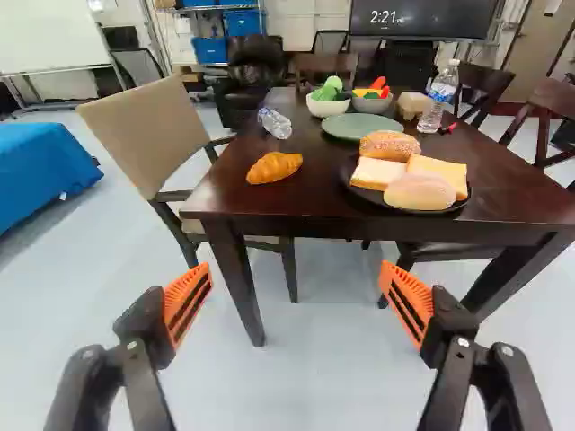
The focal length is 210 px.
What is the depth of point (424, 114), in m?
0.666
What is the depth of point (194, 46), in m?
2.823
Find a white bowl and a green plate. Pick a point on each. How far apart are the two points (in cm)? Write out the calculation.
White bowl: at (320, 108), depth ≈ 75.7 cm
Green plate: at (348, 126), depth ≈ 71.0 cm
Gap in the image plane ≈ 12.1 cm
Depth gap = 75.7 - 71.0 = 4.7 cm
Total distance = √(gap in the image plane² + depth gap²) = √(12.1² + 4.7²) = 13.0 cm
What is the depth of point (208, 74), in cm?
320.1
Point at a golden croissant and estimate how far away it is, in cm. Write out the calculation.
Pixel: (276, 165)
Edges: (271, 152), (276, 180)
Apparent span = √((276 - 271)² + (180 - 152)²) = 28 px
True span ≈ 6.1 cm
Distance = focal length × true span / apparent span = 210 × 6.1 / 28 = 45.8 cm
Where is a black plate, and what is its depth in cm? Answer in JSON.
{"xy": [374, 197], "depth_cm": 39.8}
